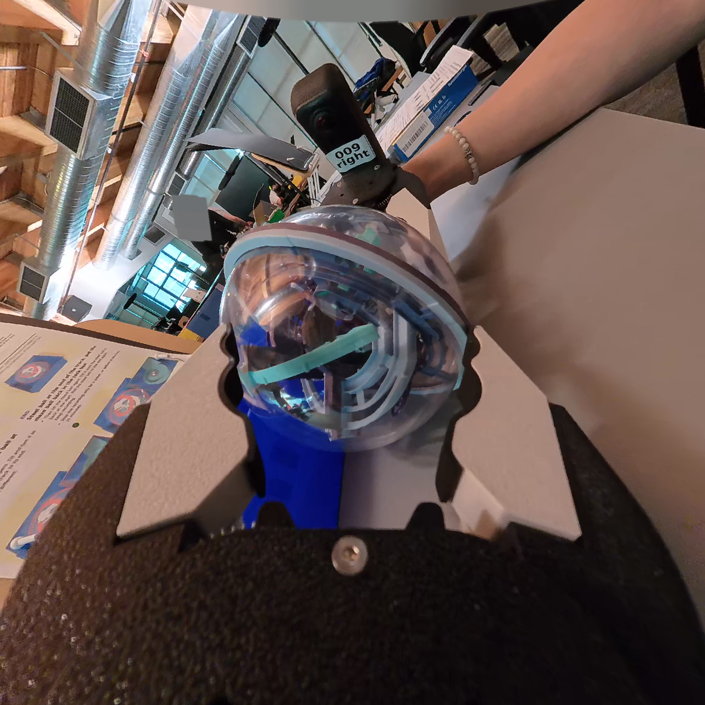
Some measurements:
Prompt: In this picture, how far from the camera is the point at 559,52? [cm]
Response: 25.9 centimetres.

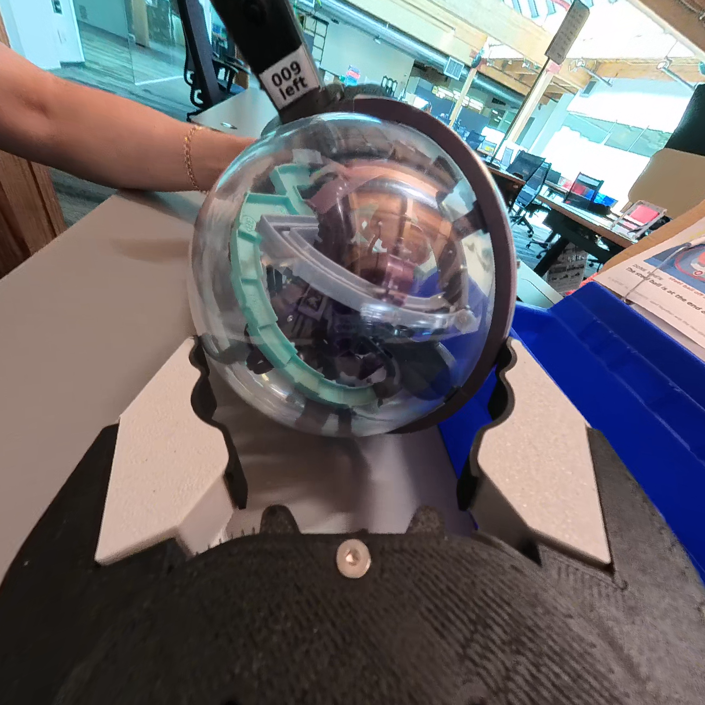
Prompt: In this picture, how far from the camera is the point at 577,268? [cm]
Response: 232.3 centimetres.

